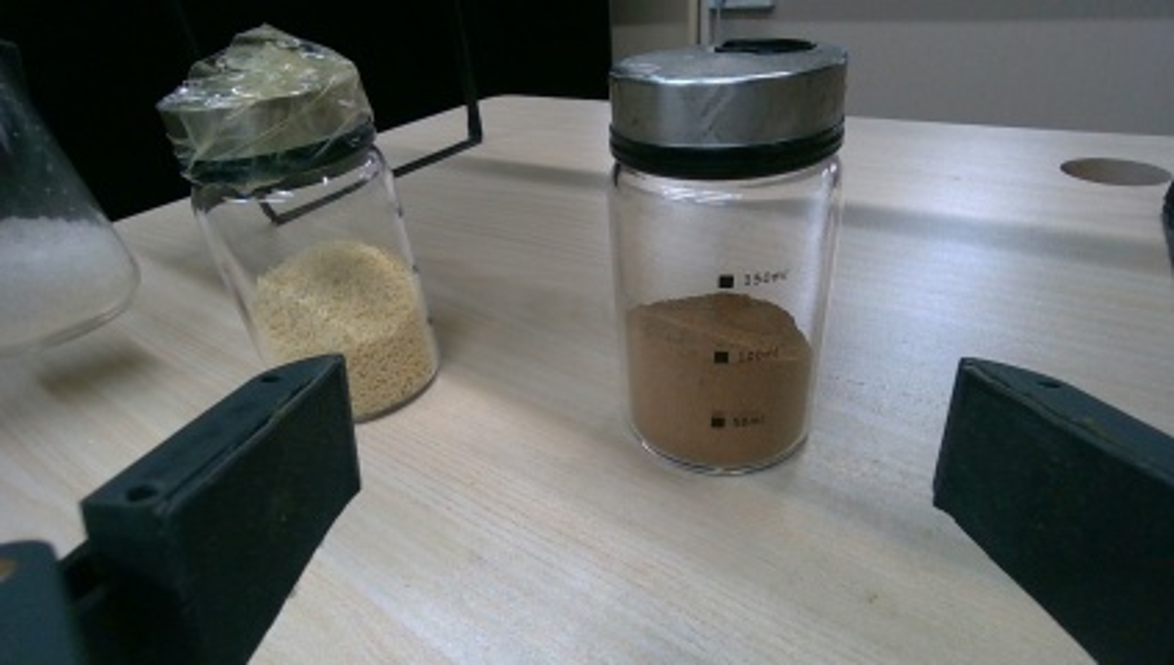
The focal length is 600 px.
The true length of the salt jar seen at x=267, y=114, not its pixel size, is 12 centimeters.
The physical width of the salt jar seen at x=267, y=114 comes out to 6 centimeters.
